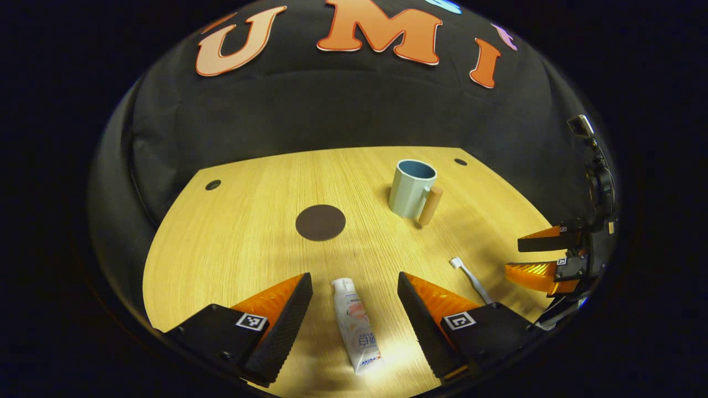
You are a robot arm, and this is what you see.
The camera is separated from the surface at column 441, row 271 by 21 cm.
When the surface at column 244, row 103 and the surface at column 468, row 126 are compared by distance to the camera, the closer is the surface at column 244, row 103.
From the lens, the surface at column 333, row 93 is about 37 cm away.
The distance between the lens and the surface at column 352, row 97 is 39 cm.
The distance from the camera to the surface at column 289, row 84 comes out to 32 cm.
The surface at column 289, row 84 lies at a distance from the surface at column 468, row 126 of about 59 cm.
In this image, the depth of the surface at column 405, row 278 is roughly 13 cm.
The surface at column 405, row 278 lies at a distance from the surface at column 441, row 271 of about 12 cm.
